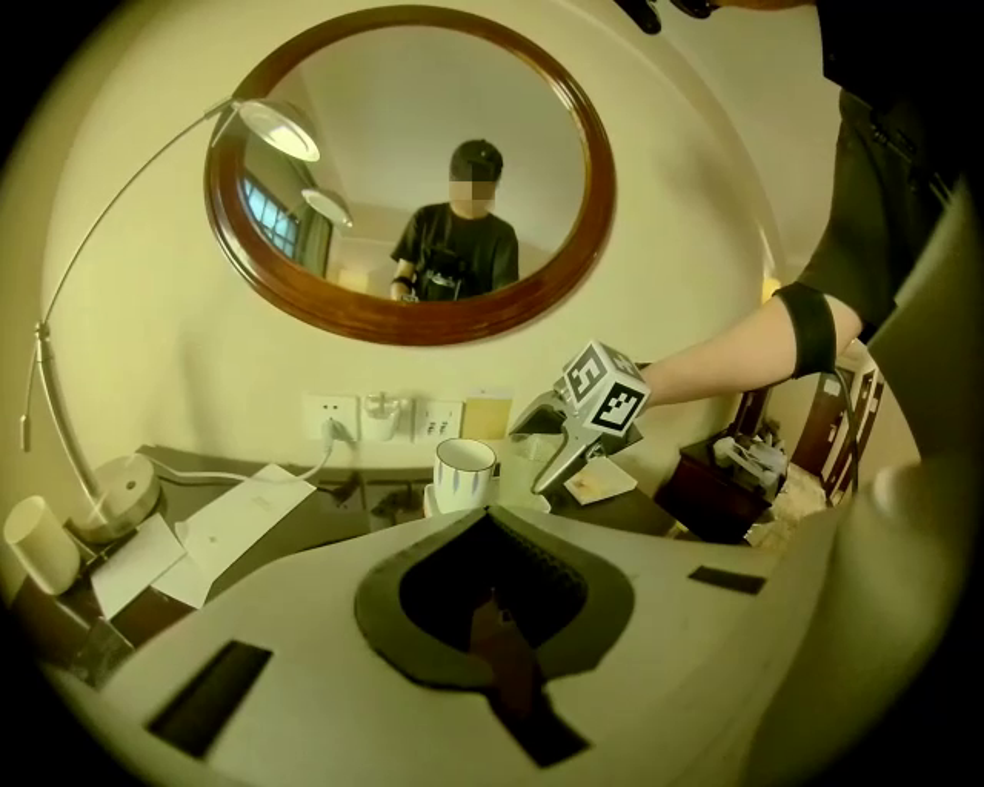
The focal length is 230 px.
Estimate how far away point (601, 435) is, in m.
0.250
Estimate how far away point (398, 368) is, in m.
0.385
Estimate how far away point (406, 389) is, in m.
0.400
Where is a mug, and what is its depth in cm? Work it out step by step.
Pixel: (462, 472)
Endpoints: (434, 476), (491, 476)
Apparent size = 491 − 434 = 57 px
Real size ≈ 7.1 cm
Distance = focal length × real size ÷ apparent size = 230 × 7.1 ÷ 57 = 28.6 cm
